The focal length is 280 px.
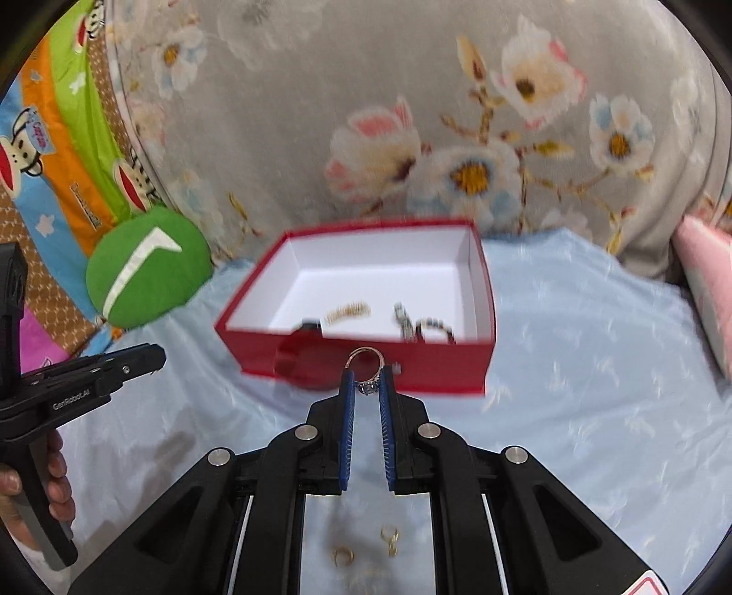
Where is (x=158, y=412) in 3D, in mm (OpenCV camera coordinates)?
(-309, 155, 312)

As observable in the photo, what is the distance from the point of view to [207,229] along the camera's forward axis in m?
0.614

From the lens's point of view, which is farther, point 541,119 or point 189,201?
point 189,201

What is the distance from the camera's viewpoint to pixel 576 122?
29.6 centimetres

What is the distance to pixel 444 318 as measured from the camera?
0.383 m

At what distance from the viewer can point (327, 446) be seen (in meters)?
0.077

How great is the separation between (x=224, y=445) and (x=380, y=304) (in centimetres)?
29.3

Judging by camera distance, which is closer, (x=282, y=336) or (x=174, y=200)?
(x=282, y=336)

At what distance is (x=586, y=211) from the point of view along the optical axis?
402 millimetres

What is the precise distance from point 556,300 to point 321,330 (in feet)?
1.192

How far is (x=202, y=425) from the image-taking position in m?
0.295

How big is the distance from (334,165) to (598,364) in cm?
52.1

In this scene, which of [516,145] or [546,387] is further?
[516,145]

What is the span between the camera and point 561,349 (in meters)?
0.316

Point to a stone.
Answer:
(366,371)

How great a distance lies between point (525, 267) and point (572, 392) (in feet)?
0.782

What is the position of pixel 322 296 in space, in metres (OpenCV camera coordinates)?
(-0.076, -0.018, 0.467)

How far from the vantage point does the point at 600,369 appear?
0.891 ft
